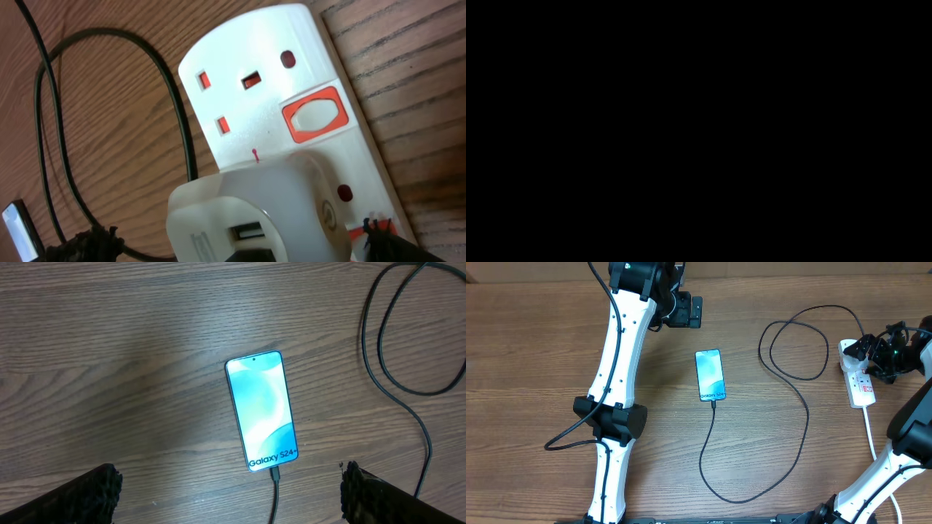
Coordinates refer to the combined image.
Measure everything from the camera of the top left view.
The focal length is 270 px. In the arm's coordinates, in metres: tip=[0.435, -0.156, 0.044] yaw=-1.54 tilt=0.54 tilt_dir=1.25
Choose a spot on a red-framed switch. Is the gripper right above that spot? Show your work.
Red-framed switch: at (315, 116)
Where the gripper would land: (243, 243)
Offset right in the picture ≈ 0.015 m
Offset up in the picture ≈ 0.044 m
Picture right, in the arm's axes = (cos(yaw), sin(yaw)) = (cos(-1.54), sin(-1.54)) = (0.031, -1.000)
Picture up, in the arm's axes = (-sin(yaw), cos(yaw)) = (1.000, 0.031)
Move = offset right * picture right + offset up * picture up = 0.015 * (0.031, -1.000) + 0.044 * (1.000, 0.031) = (0.044, -0.014) m
Goal = tip + move = (0.435, -0.156) + (0.044, -0.014) = (0.479, -0.170) m
Length of the move = sqrt(0.044^2 + (-0.014)^2) = 0.046 m
Lined up (within 0.02 m)? 0.046 >= 0.02, so no
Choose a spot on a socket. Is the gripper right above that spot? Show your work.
Socket: at (272, 56)
Where the gripper would land: (243, 243)
Offset right in the picture ≈ -0.003 m
Offset up in the picture ≈ 0.065 m
Picture right, in the arm's axes = (cos(yaw), sin(yaw)) = (cos(-1.54), sin(-1.54)) = (0.031, -1.000)
Picture up, in the arm's axes = (-sin(yaw), cos(yaw)) = (1.000, 0.031)
Move = offset right * picture right + offset up * picture up = -0.003 * (0.031, -1.000) + 0.065 * (1.000, 0.031) = (0.065, 0.005) m
Goal = tip + move = (0.435, -0.156) + (0.065, 0.005) = (0.500, -0.151) m
Length of the move = sqrt(0.065^2 + 0.005^2) = 0.065 m
Lined up (within 0.02 m)? 0.065 >= 0.02, so no
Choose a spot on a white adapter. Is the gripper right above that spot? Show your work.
White adapter: at (262, 220)
Where the gripper would land: (243, 243)
Offset right in the picture ≈ 0.011 m
Offset up in the picture ≈ 0.017 m
Picture right, in the arm's axes = (cos(yaw), sin(yaw)) = (cos(-1.54), sin(-1.54)) = (0.031, -1.000)
Picture up, in the arm's axes = (-sin(yaw), cos(yaw)) = (1.000, 0.031)
Move = offset right * picture right + offset up * picture up = 0.011 * (0.031, -1.000) + 0.017 * (1.000, 0.031) = (0.017, -0.010) m
Goal = tip + move = (0.435, -0.156) + (0.017, -0.010) = (0.452, -0.166) m
Length of the move = sqrt(0.017^2 + (-0.010)^2) = 0.01972 m
Lined up (within 0.02 m)? 0.01972 < 0.02, so yes
